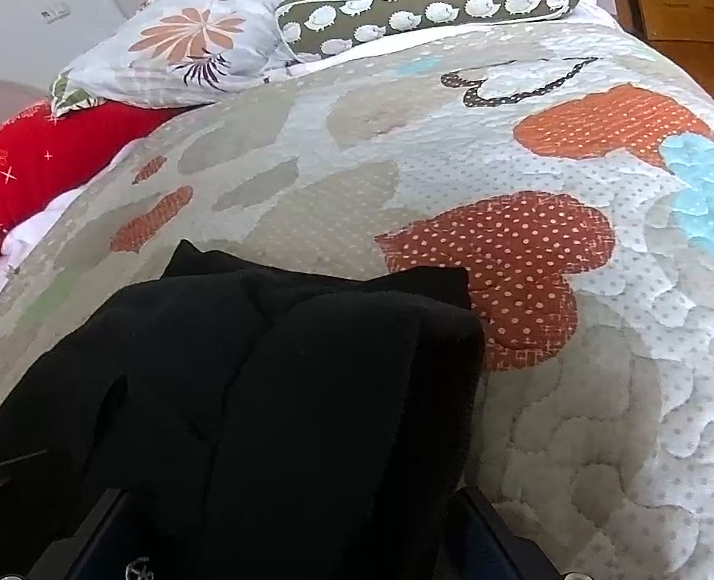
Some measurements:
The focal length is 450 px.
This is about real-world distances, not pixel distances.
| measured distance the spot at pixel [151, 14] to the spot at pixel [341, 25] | 40.8 cm |
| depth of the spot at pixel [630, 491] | 9.3 cm |
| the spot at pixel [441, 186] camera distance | 21.0 cm |
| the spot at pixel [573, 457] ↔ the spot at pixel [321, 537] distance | 7.0 cm |
